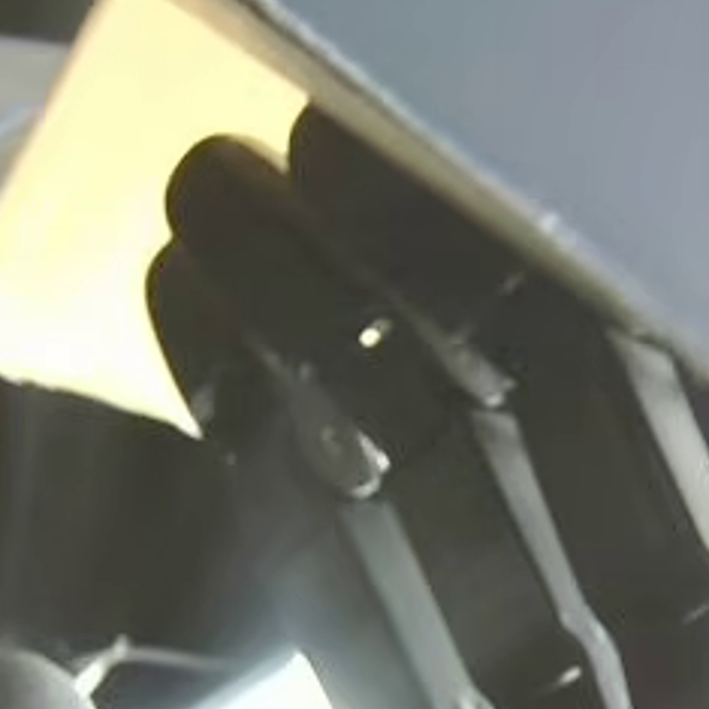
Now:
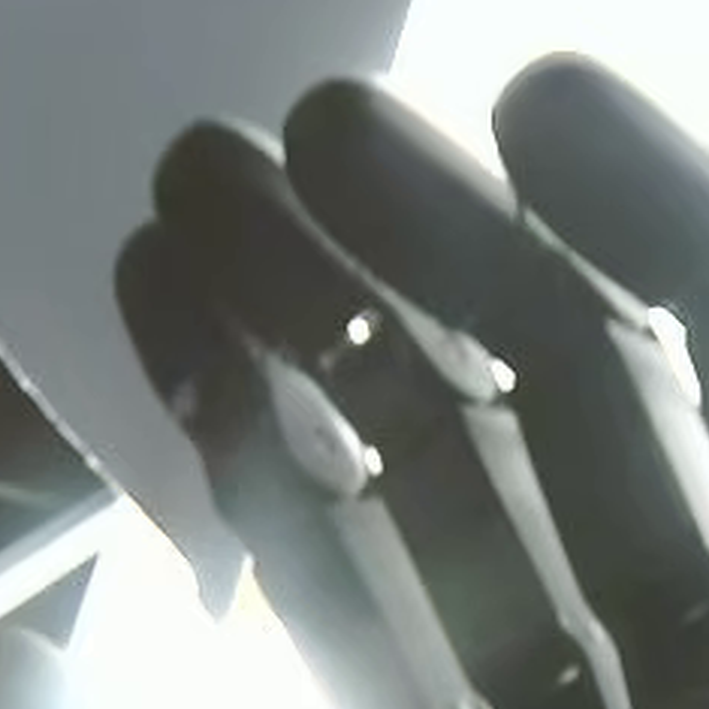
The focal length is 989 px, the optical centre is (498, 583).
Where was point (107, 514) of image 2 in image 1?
[274, 680]
